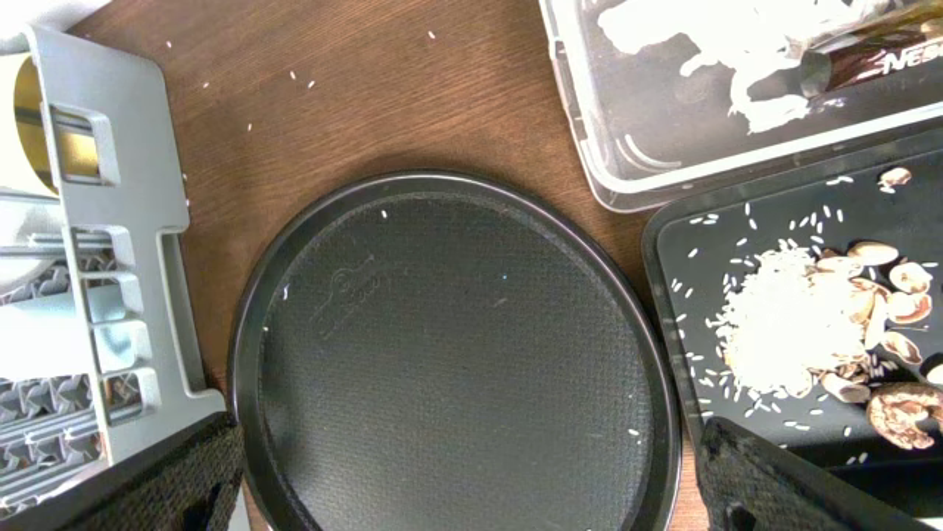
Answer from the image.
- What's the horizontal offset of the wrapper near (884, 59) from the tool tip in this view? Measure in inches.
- Right by 8.3 in
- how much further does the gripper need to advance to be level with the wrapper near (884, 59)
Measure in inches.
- 7.6 in
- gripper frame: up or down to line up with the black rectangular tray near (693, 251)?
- Down
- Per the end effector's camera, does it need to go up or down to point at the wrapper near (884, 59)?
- Up
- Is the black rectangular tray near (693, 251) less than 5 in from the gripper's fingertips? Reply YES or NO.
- NO
